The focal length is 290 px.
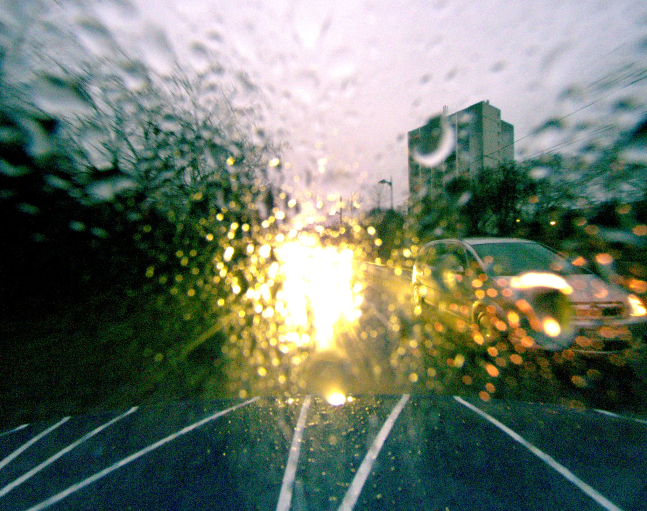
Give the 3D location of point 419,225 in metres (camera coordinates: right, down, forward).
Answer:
(19.24, -6.05, 58.95)

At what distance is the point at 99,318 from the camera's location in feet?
19.8

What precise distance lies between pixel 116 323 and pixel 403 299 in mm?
6585

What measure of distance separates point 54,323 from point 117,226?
7.70 meters

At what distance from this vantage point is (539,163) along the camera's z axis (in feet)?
113

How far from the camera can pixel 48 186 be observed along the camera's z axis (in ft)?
24.4

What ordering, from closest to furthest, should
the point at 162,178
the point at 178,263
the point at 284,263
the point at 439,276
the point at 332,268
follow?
the point at 439,276
the point at 162,178
the point at 178,263
the point at 284,263
the point at 332,268

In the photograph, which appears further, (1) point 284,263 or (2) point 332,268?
(2) point 332,268

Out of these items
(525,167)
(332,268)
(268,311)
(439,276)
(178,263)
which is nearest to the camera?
(439,276)

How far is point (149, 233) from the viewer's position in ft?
45.8

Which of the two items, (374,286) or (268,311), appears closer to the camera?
(268,311)

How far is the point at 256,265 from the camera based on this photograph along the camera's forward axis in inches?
856

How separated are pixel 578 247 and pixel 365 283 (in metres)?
29.3

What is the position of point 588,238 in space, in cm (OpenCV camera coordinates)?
(2719, -178, 3118)

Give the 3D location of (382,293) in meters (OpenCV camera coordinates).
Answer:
(1.93, 1.26, 9.75)

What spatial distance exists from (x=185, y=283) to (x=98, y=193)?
467 cm

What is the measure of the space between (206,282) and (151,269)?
2157mm

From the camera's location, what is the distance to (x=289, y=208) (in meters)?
57.2

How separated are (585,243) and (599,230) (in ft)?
11.0

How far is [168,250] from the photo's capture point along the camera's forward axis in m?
14.8

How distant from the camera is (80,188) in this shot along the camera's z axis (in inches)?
351

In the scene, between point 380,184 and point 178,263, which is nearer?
point 178,263

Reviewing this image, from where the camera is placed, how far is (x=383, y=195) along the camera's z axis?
80.6 ft
